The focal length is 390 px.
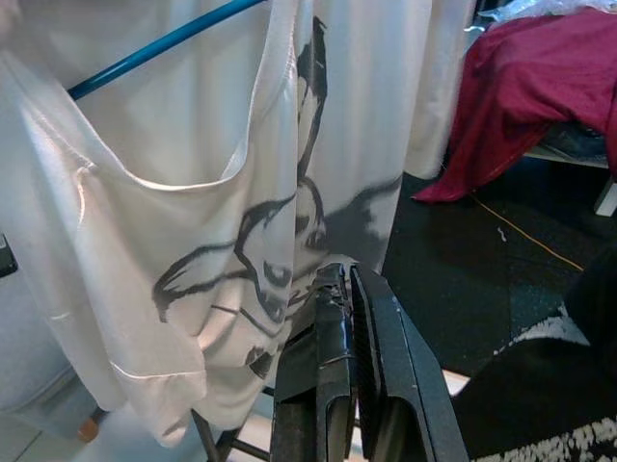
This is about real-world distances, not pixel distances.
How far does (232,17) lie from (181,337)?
0.847ft

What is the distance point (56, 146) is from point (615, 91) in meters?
1.182

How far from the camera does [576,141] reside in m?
1.098

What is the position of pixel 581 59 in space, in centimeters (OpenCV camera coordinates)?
(71.5, -43.9, 101.3)

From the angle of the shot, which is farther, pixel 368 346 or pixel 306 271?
pixel 306 271

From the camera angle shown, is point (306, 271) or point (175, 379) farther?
point (306, 271)

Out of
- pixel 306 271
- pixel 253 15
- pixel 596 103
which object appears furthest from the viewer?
pixel 596 103

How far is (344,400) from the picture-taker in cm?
6.6

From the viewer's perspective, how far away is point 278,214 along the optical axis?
332mm

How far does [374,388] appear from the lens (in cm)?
6.8

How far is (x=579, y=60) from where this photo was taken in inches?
39.78

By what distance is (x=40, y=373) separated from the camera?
511 millimetres

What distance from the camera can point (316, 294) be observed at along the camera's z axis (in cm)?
8.3

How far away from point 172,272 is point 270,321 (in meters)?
0.147

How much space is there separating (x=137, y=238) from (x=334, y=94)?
196 millimetres

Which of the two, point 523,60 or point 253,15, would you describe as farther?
point 523,60

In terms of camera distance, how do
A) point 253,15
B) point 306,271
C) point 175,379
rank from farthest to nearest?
point 306,271 > point 175,379 > point 253,15

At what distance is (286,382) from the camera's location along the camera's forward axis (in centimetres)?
7.4

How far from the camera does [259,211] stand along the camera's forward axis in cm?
32.8

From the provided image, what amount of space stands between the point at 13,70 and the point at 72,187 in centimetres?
6.5

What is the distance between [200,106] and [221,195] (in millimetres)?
64

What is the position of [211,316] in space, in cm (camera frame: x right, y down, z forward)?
(-9.3, 8.6, 37.2)

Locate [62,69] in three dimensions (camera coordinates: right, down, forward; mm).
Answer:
(-138, -88, 215)
